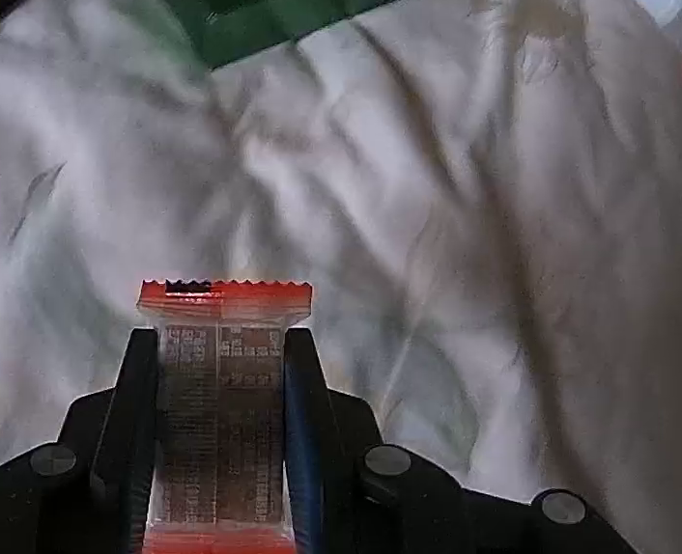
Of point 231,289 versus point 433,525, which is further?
point 231,289

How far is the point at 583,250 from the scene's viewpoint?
9.60 inches

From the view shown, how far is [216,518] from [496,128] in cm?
19.5

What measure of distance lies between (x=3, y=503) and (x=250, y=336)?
0.06 m

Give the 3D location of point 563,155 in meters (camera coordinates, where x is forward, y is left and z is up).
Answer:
(0.251, -0.102, 0.050)

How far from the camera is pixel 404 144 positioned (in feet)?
0.75

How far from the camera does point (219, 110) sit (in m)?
0.22

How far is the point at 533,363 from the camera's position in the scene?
0.22 m

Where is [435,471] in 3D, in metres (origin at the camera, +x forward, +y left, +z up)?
(0.084, -0.015, -0.029)

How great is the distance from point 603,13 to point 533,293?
18.0 centimetres

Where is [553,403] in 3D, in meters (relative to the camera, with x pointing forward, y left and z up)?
(0.221, -0.084, -0.051)

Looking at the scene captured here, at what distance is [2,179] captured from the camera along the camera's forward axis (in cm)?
18.5

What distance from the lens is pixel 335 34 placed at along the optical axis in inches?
9.53

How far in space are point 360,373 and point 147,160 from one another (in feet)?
0.35

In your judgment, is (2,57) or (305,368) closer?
(305,368)

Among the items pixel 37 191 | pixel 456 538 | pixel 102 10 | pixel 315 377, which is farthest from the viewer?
pixel 102 10

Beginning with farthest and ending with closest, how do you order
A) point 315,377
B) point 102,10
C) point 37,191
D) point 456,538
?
1. point 102,10
2. point 37,191
3. point 315,377
4. point 456,538

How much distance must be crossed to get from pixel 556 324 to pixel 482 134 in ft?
0.28

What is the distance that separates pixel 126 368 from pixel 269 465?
34 millimetres

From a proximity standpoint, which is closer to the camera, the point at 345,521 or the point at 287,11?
the point at 345,521

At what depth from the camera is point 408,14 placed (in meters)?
0.25

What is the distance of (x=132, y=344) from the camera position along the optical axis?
0.356 ft

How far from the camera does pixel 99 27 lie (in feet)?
0.70
